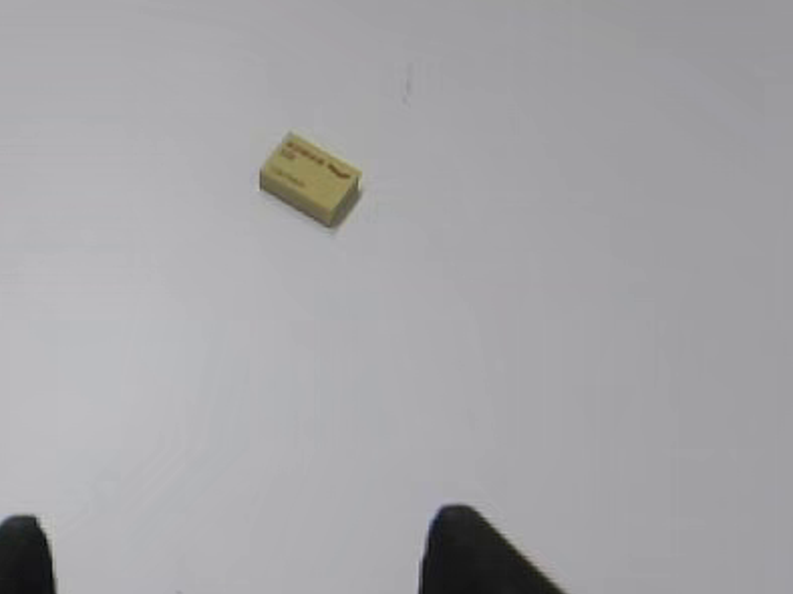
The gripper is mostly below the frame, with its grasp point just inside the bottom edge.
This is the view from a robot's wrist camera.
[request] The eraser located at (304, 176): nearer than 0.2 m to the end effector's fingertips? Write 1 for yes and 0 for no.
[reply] 0
